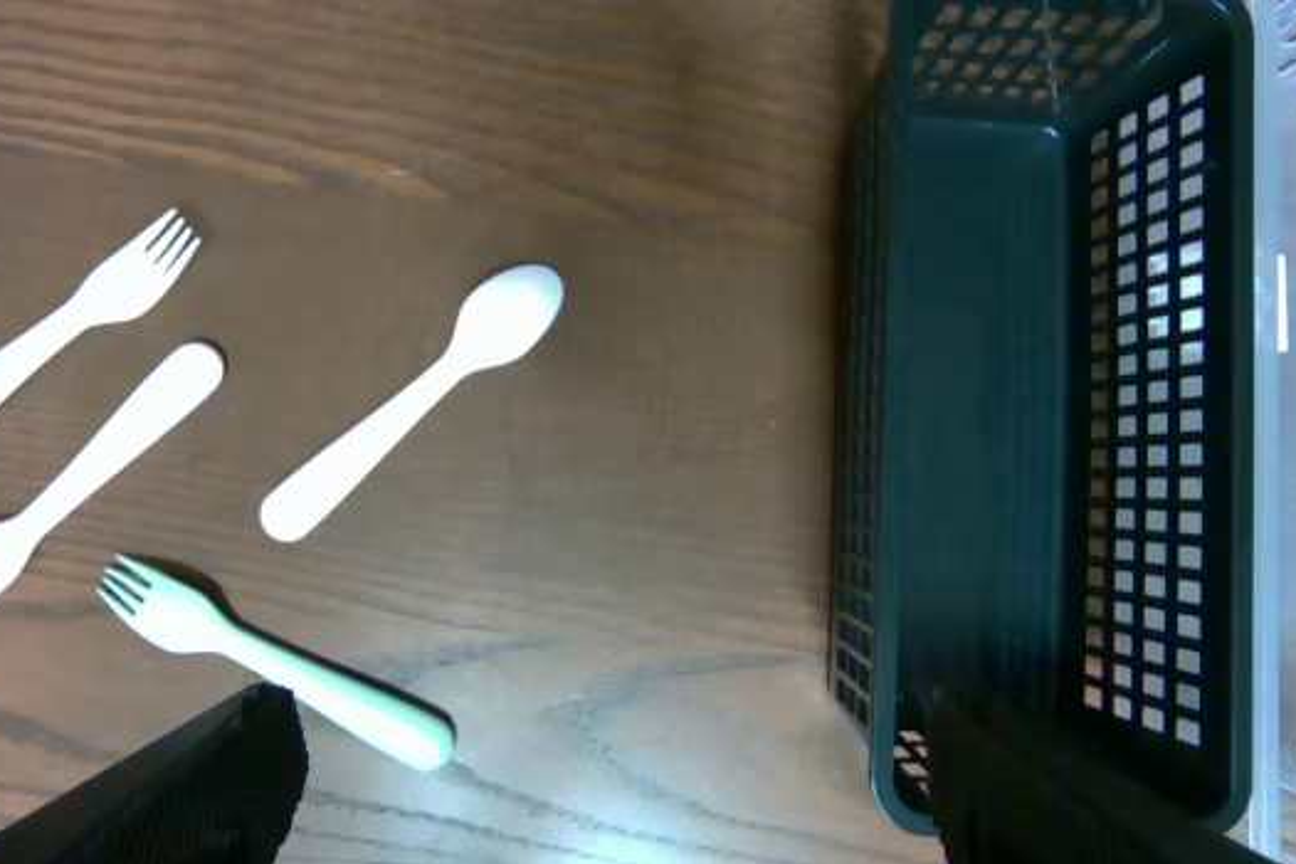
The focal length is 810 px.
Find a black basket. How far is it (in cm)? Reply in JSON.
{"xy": [1042, 423], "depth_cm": 35.0}
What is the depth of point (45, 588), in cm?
32.5
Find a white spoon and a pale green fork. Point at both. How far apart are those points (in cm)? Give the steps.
White spoon: at (413, 403), depth ≈ 33.7 cm
Pale green fork: at (277, 665), depth ≈ 32.6 cm
Difference across the image ≈ 12.0 cm
Depth difference = 33.7 - 32.6 = 1.1 cm
Straight-line distance = √(difference across the image² + depth difference²) = √(12.0² + 1.1²) = 12.1 cm
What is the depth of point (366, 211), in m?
0.341
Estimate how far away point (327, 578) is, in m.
0.332
